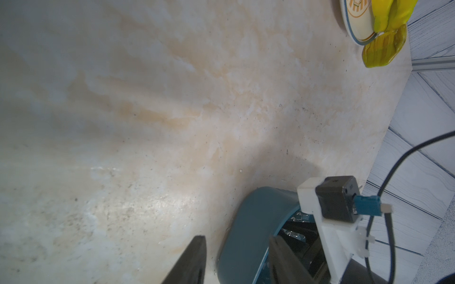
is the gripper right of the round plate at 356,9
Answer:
No.
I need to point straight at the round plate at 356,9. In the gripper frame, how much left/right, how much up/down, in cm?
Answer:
Move 18.2 centimetres right and 15.3 centimetres up.
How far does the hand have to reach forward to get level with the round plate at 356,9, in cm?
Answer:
23.0 centimetres more.
